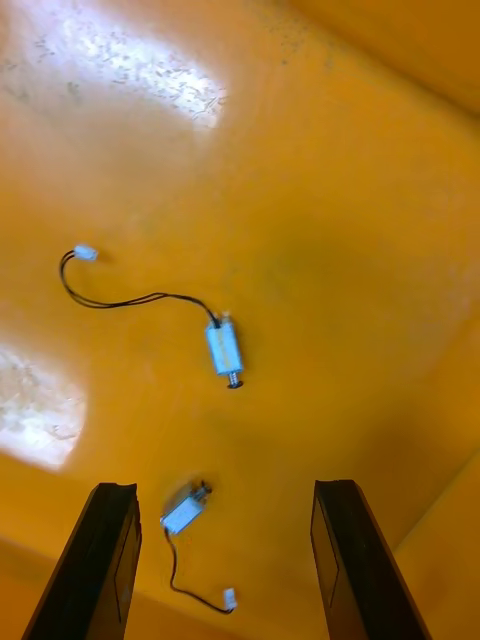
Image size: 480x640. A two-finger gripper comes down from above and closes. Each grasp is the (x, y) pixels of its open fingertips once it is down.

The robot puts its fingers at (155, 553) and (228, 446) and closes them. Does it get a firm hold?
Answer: Yes

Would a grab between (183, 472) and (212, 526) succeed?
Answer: Yes

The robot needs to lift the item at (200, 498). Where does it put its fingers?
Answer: [[160, 480], [214, 521]]

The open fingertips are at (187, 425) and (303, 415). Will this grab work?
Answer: No

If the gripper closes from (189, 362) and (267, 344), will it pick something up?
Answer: Yes

